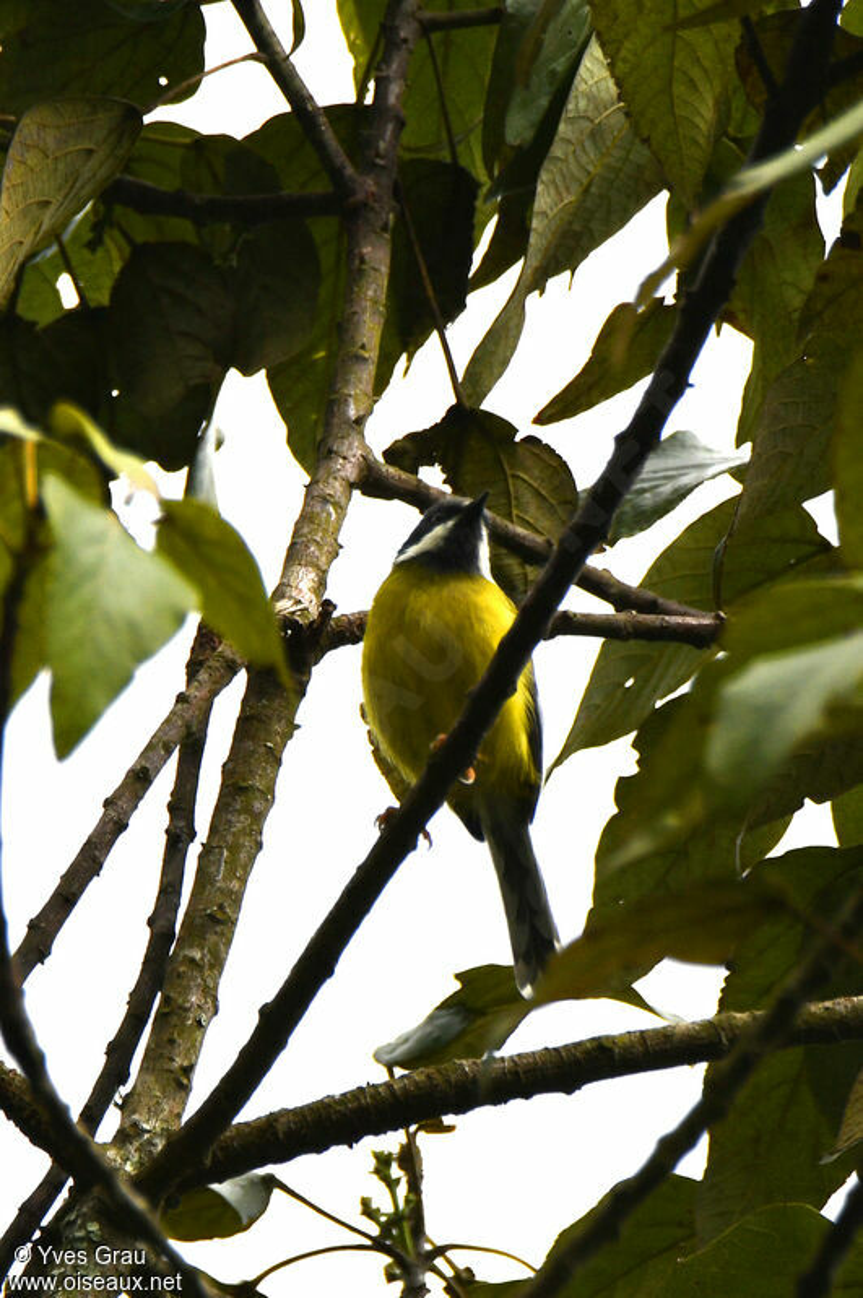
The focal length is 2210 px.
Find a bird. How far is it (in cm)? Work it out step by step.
Location: (436, 687)
Endpoints: (416, 527), (529, 995)
Size in pixels = sqrt((529 - 416)^2 + (995 - 527)^2) = 481 px
Physical size ≈ 12.8 cm
Distance from the camera = focal length * physical size / size in pixels = 2210 * 12.8 / 481 = 58.8 cm
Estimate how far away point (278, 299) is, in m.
0.44
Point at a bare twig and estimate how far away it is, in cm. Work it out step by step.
Location: (516, 540)
Endpoints: (366, 468), (701, 614)
Size in pixels = sqrt((701 - 366)^2 + (614 - 468)^2) = 365 px
Physical size ≈ 7.0 cm
Distance from the camera = focal length * physical size / size in pixels = 2210 * 7.0 / 365 = 42.4 cm
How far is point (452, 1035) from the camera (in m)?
0.39
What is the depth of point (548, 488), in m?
0.46
